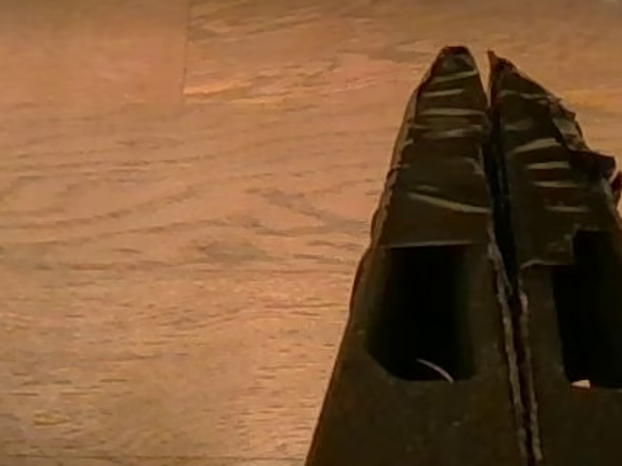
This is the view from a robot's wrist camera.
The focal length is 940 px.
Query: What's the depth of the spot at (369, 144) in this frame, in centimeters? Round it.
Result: about 71 centimeters
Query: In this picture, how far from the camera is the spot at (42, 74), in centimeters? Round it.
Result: about 76 centimeters
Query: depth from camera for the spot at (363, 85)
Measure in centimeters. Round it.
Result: about 73 centimeters
